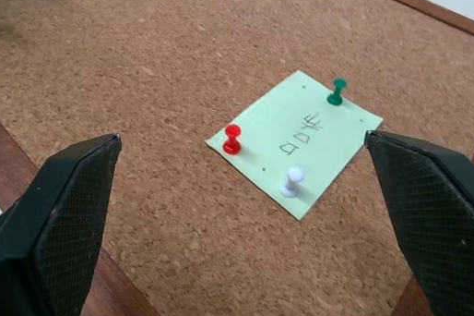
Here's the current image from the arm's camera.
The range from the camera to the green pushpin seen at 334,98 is 18.2 cm.
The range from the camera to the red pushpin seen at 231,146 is 15.8 cm.
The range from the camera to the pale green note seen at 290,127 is 17.0 cm.
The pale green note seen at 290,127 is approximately 5.1 cm in width.
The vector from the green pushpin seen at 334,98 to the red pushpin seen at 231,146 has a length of 6.3 cm.
